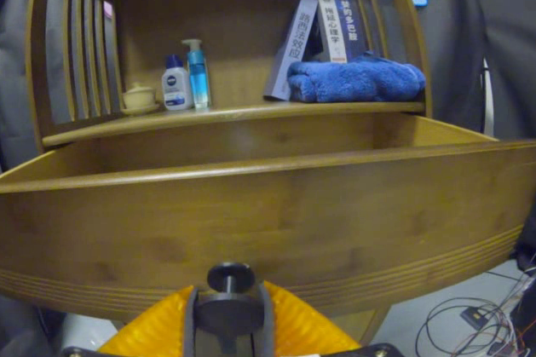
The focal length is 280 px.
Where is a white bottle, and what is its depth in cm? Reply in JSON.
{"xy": [175, 77], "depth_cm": 55.2}
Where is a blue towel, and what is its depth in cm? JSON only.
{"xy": [369, 78], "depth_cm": 28.8}
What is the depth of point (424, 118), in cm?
27.9
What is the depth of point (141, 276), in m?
0.164
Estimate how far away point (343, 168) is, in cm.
14.0
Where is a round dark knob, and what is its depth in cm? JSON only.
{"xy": [228, 274], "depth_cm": 15.3}
